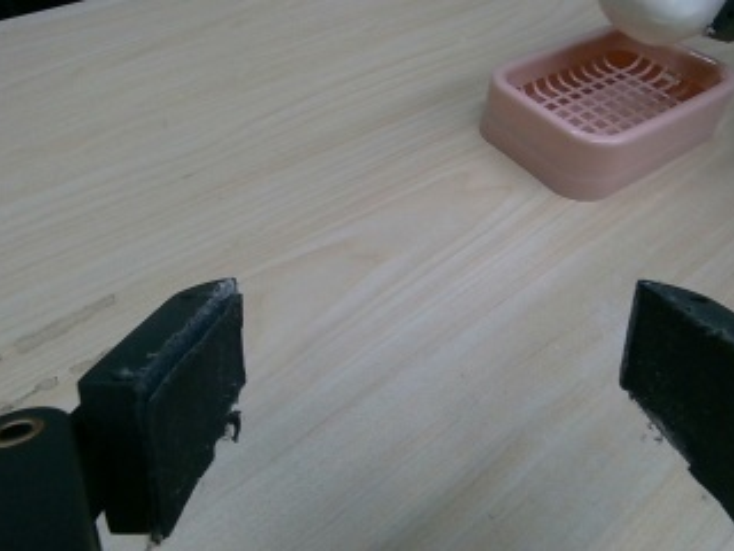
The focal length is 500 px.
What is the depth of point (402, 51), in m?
0.341
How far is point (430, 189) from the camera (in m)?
0.254
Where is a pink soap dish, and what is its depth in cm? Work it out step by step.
Position in the image: (604, 106)
Endpoints: (500, 150), (725, 69)
Size in pixels = sqrt((725 - 500)**2 + (150 - 69)**2) = 239 px
Physical size ~ 12.9 cm
Depth = focal length * physical size / size in pixels = 500 * 12.9 / 239 = 27.0 cm
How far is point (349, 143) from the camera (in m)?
0.276
